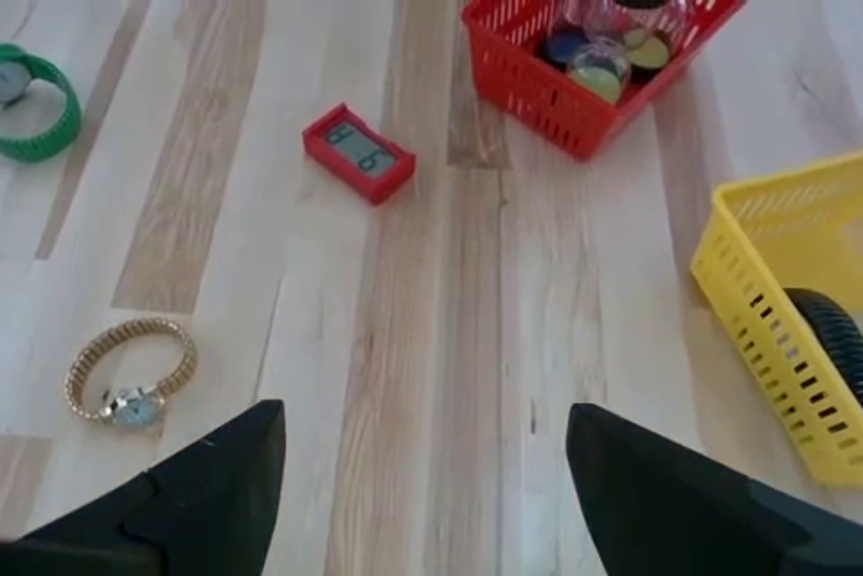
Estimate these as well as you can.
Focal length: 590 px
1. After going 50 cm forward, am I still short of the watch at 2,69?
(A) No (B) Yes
A
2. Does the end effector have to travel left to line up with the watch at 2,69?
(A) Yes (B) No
A
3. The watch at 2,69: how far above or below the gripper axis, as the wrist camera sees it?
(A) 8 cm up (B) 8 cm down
A
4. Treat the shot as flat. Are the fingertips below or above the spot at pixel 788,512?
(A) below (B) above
B
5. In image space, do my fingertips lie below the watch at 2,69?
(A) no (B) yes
B
